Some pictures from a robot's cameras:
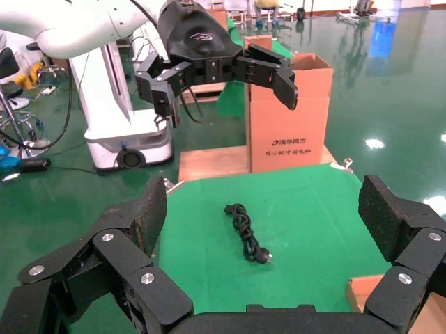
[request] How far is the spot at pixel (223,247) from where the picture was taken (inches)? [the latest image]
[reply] 28.7 in
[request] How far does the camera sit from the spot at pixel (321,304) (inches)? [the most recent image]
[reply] 22.7 in
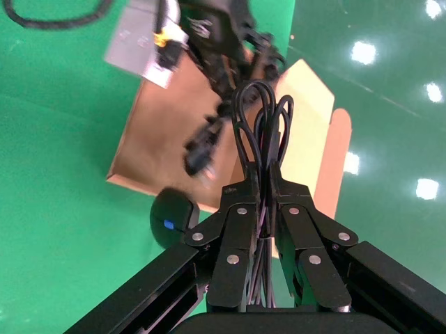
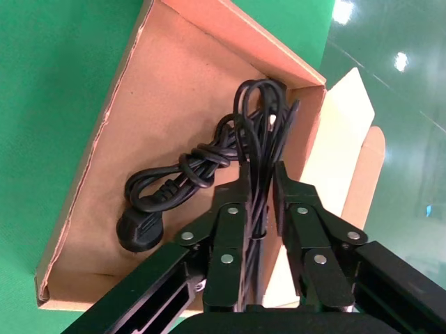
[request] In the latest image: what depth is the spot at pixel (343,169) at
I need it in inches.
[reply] 15.5 in
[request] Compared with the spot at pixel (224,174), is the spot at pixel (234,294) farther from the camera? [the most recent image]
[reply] no
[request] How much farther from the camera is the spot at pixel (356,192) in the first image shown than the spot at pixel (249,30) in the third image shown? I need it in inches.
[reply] 24.2 in
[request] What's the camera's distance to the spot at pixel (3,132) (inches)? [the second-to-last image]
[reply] 13.7 in
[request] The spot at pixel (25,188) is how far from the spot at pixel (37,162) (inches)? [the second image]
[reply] 1.2 in
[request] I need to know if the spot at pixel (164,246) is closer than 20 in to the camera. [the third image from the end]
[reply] no
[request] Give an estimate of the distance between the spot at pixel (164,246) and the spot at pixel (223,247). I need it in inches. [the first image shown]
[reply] 5.7 in
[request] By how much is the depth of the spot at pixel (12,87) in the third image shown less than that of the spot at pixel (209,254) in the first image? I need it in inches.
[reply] 20.4 in
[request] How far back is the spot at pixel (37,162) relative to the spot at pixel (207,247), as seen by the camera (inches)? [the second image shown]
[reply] 10.2 in
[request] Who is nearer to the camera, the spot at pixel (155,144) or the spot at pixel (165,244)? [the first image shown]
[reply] the spot at pixel (165,244)
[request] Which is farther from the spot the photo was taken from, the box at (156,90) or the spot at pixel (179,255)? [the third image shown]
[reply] the box at (156,90)
